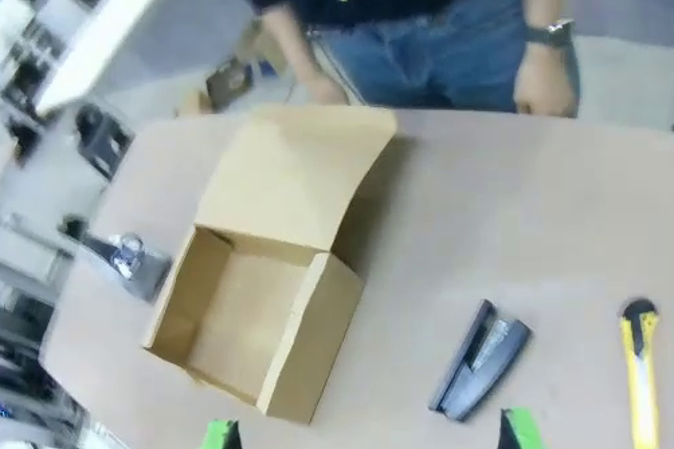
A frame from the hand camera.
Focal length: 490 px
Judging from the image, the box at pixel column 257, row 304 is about 39 centimetres long.
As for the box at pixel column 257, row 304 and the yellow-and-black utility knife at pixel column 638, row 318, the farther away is the box.
